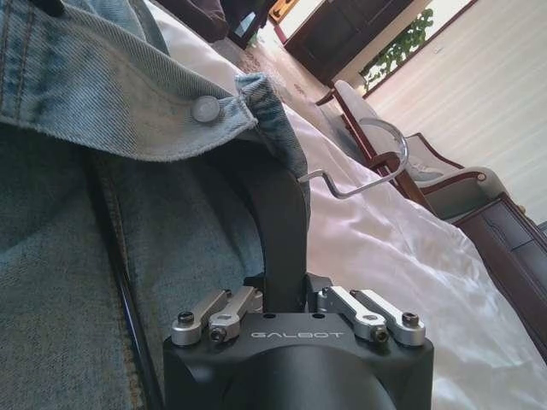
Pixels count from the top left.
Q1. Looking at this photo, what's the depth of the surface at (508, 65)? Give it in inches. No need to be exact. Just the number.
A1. 123

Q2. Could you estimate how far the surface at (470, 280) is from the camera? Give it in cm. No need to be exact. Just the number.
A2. 94

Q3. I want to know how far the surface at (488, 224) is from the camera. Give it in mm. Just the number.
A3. 2525

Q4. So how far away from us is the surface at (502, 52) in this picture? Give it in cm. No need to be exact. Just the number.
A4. 320

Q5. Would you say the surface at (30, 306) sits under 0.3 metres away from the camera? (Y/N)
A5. Y

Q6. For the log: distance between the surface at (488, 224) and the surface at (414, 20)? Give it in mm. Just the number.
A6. 3593

